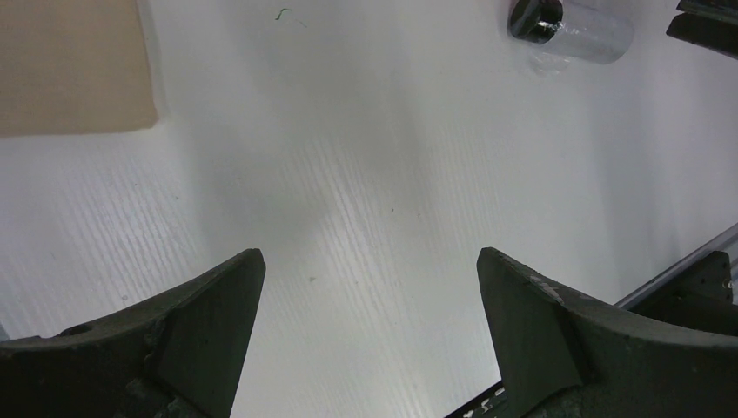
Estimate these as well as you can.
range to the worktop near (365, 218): 24.8 centimetres
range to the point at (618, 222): 34.5 centimetres
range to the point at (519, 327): 10.8 centimetres
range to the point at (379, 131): 24.4 centimetres
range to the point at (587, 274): 33.7 centimetres
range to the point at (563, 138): 30.7 centimetres
